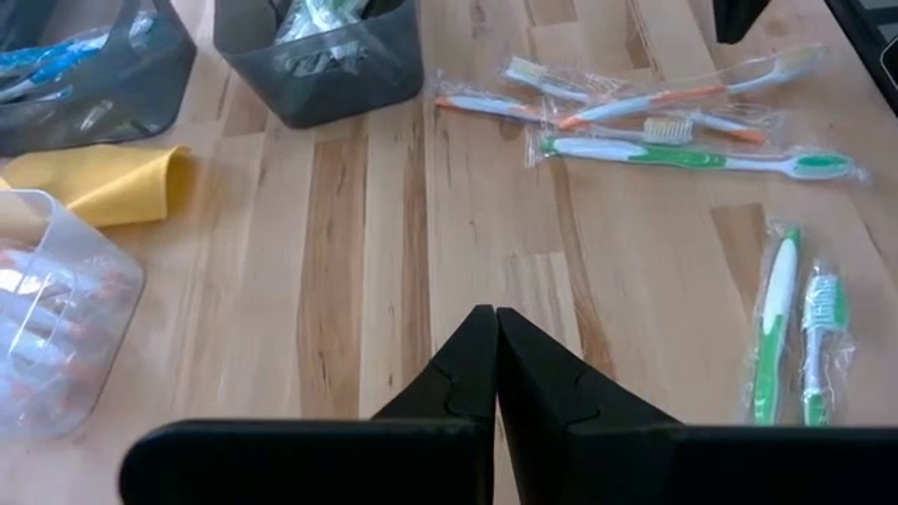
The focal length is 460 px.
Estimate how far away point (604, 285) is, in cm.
28.0
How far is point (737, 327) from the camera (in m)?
0.258
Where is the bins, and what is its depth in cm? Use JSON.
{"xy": [326, 82], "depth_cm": 32.9}
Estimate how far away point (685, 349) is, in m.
0.257
